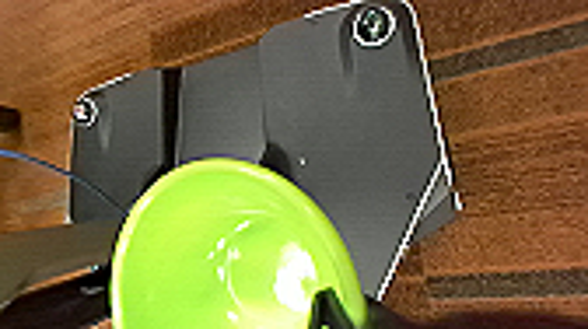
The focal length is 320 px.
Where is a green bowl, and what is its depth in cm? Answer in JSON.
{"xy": [232, 253], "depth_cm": 17.0}
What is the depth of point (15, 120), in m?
0.987
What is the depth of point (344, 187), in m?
0.414
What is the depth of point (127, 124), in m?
0.577
